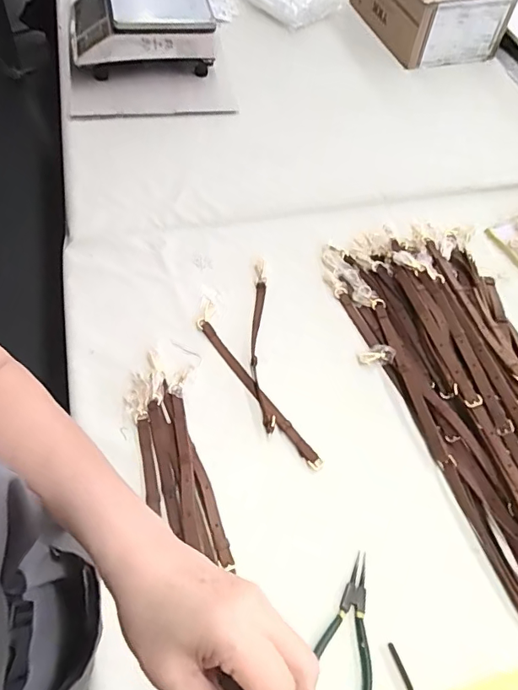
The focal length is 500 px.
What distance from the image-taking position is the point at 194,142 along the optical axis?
101.4 cm

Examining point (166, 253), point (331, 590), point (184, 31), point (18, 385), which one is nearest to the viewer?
point (18, 385)

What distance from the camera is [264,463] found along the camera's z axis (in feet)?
2.357

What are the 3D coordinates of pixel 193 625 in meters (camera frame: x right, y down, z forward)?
(-0.035, 0.148, 0.265)

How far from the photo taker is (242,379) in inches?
30.48

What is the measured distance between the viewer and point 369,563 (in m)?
0.655

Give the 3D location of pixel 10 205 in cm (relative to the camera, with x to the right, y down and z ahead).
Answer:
(-104.1, -58.5, 210.5)

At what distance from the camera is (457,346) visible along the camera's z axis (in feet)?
2.540

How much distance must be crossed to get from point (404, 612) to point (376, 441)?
0.224 meters

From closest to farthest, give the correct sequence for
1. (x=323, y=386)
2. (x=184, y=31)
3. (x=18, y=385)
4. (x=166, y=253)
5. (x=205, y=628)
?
(x=205, y=628), (x=18, y=385), (x=323, y=386), (x=166, y=253), (x=184, y=31)

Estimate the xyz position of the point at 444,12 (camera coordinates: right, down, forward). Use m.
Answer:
(0.409, -0.734, 1.108)

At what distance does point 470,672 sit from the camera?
60.0cm

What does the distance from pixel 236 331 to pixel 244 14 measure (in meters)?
0.975

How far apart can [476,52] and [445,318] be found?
2.847ft

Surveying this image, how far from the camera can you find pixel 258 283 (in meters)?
0.866

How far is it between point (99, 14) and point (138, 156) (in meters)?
0.363

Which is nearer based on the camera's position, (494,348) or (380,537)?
(380,537)

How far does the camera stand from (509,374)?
2.432 ft

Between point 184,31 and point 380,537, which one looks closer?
point 380,537

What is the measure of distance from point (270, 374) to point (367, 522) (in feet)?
0.833

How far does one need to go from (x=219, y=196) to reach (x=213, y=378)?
0.361 m

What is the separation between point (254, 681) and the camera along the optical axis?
0.850ft

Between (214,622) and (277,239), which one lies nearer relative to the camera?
(214,622)
